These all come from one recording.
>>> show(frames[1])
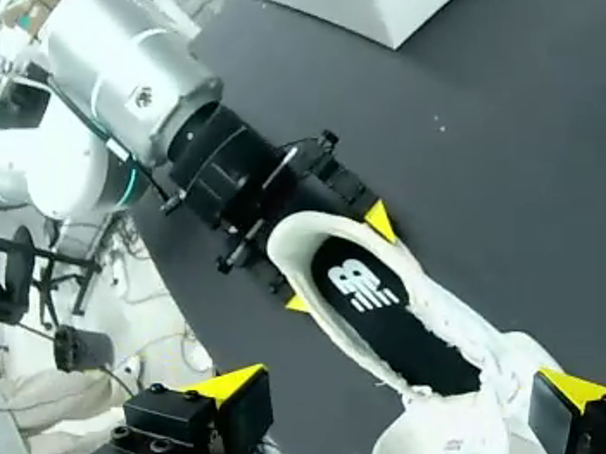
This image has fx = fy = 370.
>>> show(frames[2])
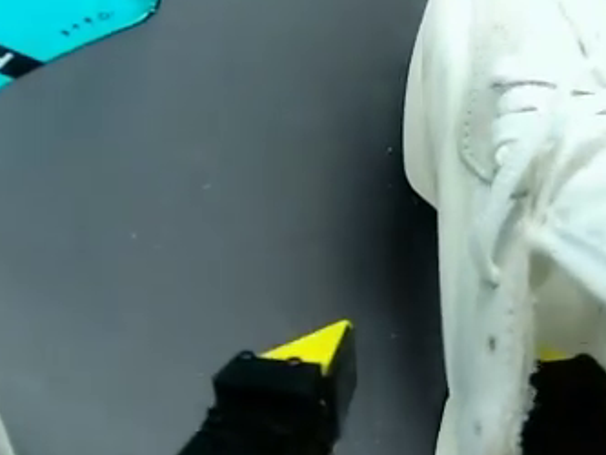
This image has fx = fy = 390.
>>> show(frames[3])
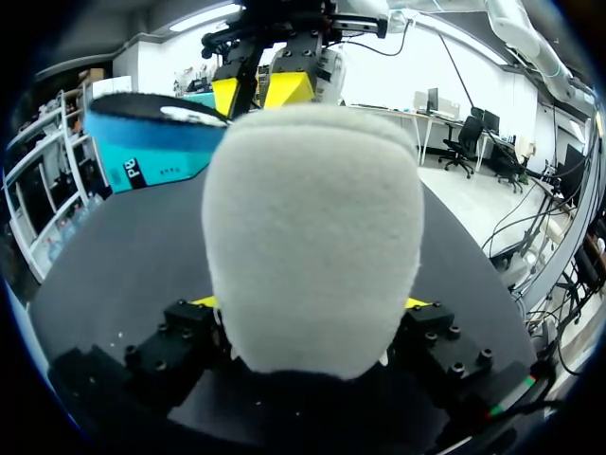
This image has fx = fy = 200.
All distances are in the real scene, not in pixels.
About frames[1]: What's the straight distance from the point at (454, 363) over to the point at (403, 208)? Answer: 0.149 meters
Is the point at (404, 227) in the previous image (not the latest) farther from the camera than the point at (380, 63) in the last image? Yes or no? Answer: no
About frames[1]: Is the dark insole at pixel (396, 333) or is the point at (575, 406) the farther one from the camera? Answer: the dark insole at pixel (396, 333)
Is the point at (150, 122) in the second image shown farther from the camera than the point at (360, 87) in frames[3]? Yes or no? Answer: no
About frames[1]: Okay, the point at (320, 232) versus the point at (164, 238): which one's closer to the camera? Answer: the point at (320, 232)
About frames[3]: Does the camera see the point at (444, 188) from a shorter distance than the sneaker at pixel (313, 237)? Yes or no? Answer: no
